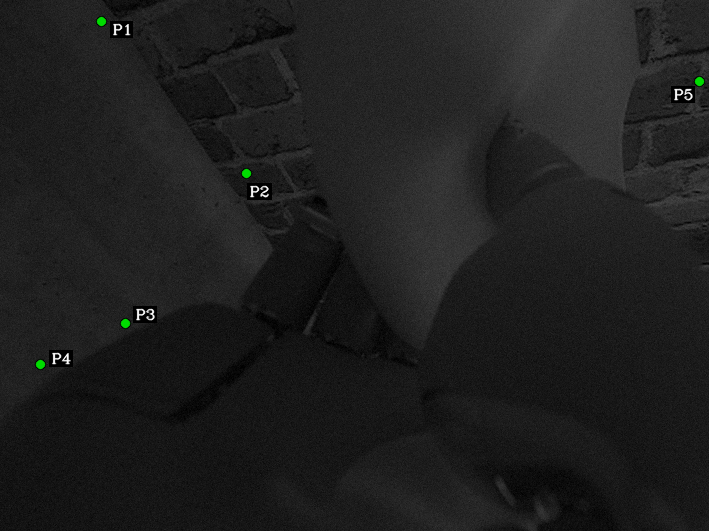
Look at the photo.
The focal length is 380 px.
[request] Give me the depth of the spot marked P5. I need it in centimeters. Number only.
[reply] 37.4
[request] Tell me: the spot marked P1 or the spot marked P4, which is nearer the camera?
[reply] spot marked P4
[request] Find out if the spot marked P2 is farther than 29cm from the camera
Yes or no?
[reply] yes
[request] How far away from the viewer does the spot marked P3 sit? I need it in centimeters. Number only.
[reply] 63.1
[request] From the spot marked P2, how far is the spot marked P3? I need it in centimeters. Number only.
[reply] 27.3
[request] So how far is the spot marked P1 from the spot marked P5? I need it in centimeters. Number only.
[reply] 81.9
